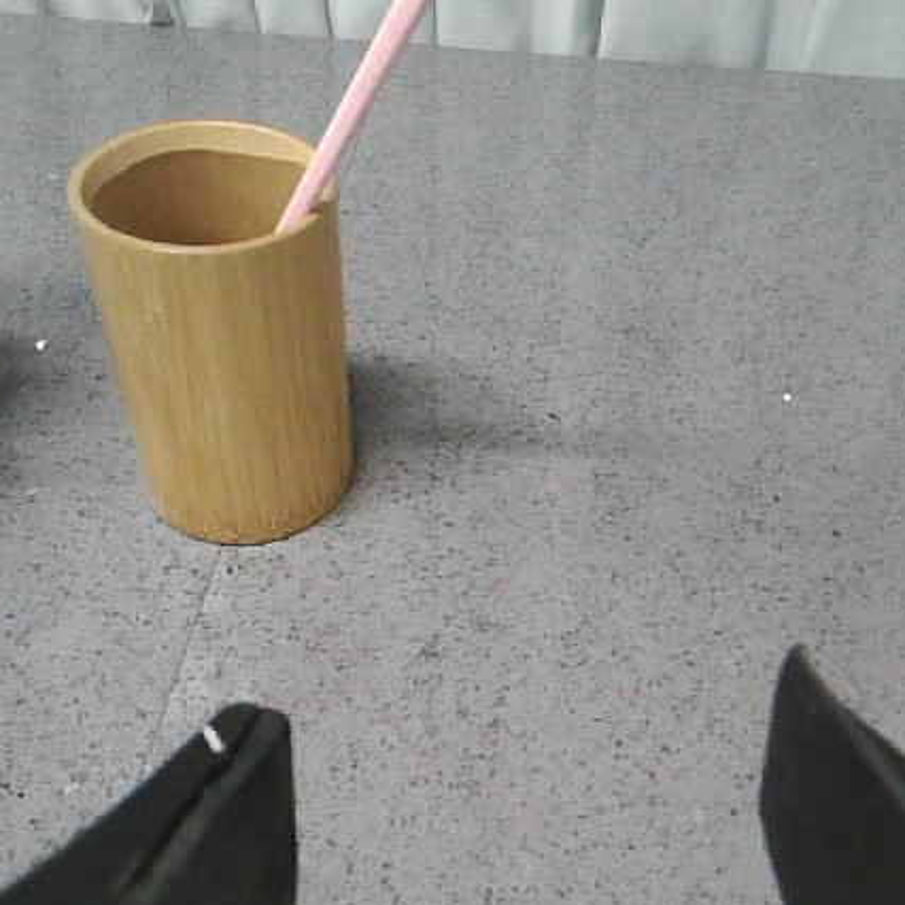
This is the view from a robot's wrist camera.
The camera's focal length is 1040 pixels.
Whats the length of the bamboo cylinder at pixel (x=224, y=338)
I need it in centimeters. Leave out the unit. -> 15.0
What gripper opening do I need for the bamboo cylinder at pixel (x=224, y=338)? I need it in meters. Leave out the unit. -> 0.077
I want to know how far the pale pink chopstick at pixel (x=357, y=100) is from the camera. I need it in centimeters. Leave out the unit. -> 29.1
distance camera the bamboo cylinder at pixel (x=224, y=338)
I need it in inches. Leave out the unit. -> 12.9
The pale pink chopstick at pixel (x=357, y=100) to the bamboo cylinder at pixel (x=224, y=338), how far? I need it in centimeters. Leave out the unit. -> 8.5
